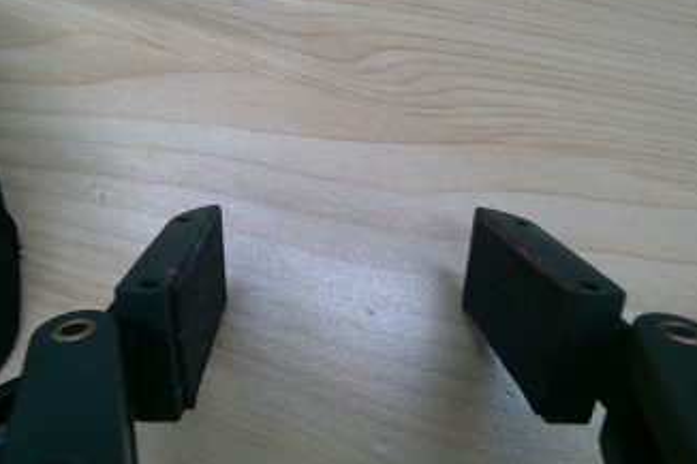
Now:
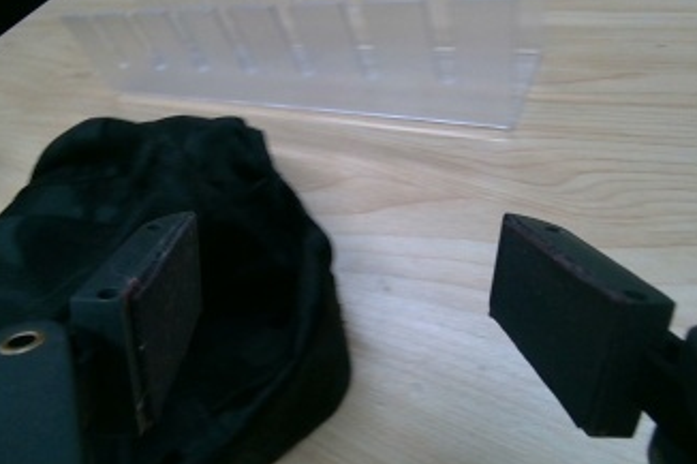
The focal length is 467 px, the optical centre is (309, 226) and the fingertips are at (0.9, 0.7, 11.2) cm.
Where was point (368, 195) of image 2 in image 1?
[97, 59]
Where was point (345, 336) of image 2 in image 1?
[21, 270]
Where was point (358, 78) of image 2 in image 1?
out of view
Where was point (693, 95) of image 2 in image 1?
out of view
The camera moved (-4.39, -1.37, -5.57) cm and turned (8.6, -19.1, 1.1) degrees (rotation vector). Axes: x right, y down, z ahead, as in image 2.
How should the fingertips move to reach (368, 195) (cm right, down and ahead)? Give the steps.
Same point in image 1: (97, 59)
Lens distortion: small
With the camera's turn undone = (97, 59) rotated by (-8.6, 19.1, -1.1) degrees = (268, 148)
Disparity in x = 268 - 368 = -100 px
Pixels from centre = 268 - 309 = -41 px
Depth = (focal length * move right - pixels from centre * move ahead) / disparity = (467 * (-4.39) - (-41) * (-5.57)) / (-100) = (-2050.13 - 228.37) / (-100) = -2278.5 / (-100) = 22.8 cm
Right of the camera = (x - centre x) * depth / focal length = (368 - 309) * 22.8 / 467 = 2.9 cm
Down from the camera = (y - centre y) * depth / focal length = (195 - 226) * 22.8 / 467 = -1.5 cm
From the fingertips = (right, down, depth) - fingertips = (2.9, -1.5, 22.8) - (0.9, 0.7, 11.2) = (2.0, -2.2, 11.6) cm
Between the fingers? no
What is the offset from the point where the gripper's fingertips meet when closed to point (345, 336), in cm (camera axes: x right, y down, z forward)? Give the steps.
Same point in image 1: (21, 270)
Lens distortion: small
With the camera's turn undone = (21, 270) rotated by (-8.6, 19.1, -1.1) degrees = (202, 336)
Disparity in x = 202 - 345 = -143 px
Pixels from centre = 202 - 309 = -107 px
Depth = (focal length * move right - pixels from centre * move ahead) / disparity = (467 * (-4.39) - (-107) * (-5.57)) / (-143) = (-2050.13 - 595.99) / (-143) = -2646.12 / (-143) = 18.5 cm
Right of the camera = (x - centre x) * depth / focal length = (345 - 309) * 18.5 / 467 = 1.4 cm
Down from the camera = (y - centre y) * depth / focal length = (336 - 226) * 18.5 / 467 = 4.4 cm
From the fingertips = (right, down, depth) - fingertips = (1.4, 4.4, 18.5) - (0.9, 0.7, 11.2) = (0.5, 3.7, 7.3) cm
Between the fingers? no
